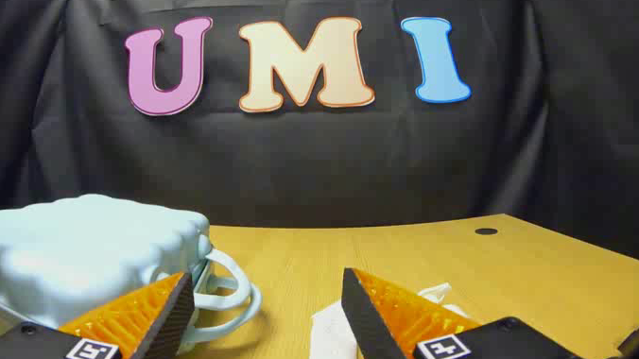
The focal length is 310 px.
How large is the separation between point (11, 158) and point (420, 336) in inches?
46.51

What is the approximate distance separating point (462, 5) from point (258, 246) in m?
1.06

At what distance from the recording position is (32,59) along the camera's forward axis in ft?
1.96

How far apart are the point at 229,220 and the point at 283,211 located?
160 millimetres

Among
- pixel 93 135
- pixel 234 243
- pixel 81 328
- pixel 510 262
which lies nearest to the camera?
pixel 81 328

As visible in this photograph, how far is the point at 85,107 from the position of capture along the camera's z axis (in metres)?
0.73

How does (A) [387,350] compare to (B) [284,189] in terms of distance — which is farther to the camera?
(B) [284,189]

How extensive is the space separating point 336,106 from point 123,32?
764mm

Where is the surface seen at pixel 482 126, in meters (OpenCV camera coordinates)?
(0.504, -0.164, 0.814)

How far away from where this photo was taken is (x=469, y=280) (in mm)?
411

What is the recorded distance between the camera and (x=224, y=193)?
822 millimetres

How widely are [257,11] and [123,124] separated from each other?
1.928 ft

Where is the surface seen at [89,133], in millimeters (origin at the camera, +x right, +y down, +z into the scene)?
(-732, -148, 751)

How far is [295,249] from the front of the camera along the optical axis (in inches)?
23.76

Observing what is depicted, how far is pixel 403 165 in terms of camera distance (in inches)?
32.39

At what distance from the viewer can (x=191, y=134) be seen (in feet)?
2.63

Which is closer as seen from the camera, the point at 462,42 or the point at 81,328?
the point at 81,328

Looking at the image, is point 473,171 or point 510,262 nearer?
point 510,262

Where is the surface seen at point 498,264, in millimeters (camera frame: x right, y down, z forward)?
(324, 178, 452)

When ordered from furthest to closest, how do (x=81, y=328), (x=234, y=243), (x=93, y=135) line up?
1. (x=93, y=135)
2. (x=234, y=243)
3. (x=81, y=328)

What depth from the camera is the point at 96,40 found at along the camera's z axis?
2.322 feet

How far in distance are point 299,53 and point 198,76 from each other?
1.012 feet

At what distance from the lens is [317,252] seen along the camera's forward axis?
1.938 feet
